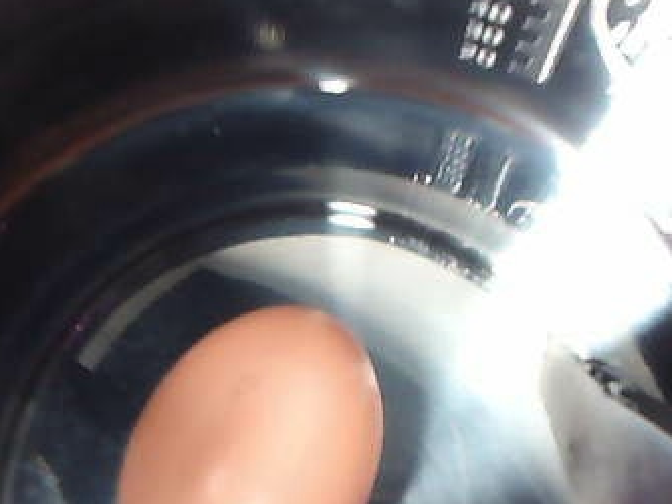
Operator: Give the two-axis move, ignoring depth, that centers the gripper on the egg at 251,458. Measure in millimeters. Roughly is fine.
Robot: 2 mm right, then 20 mm down.
